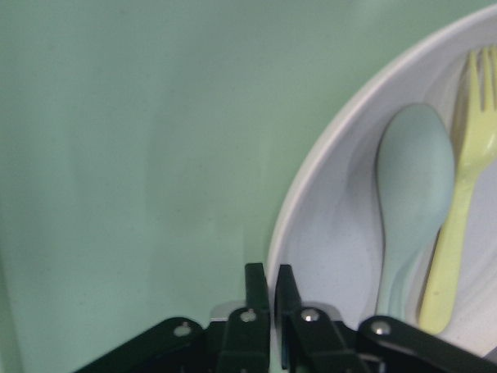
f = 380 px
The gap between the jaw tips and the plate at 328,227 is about 4 centimetres.
